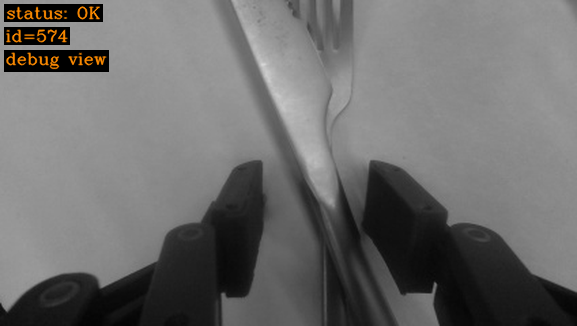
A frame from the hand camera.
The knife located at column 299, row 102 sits 10.6cm from the camera.
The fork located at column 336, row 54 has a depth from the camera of 11.0cm.
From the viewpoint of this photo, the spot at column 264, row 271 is 11.1cm away.
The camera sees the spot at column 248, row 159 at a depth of 11.1cm.
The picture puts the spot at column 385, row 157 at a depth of 11.0cm.
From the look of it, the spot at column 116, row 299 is 5.9cm from the camera.
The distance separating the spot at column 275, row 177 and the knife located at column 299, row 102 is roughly 2.9cm.
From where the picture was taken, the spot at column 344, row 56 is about 11.0cm away.
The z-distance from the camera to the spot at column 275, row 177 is 11.1cm.
